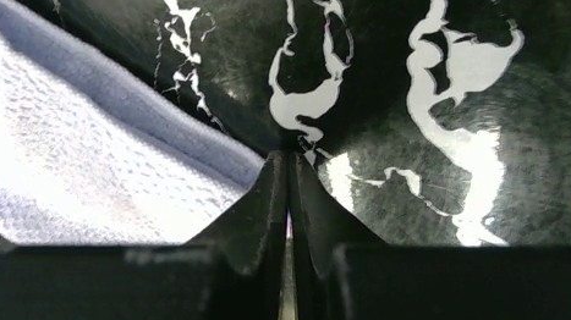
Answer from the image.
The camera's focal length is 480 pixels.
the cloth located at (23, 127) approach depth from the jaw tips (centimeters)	2.1
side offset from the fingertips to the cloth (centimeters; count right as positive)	-9.4
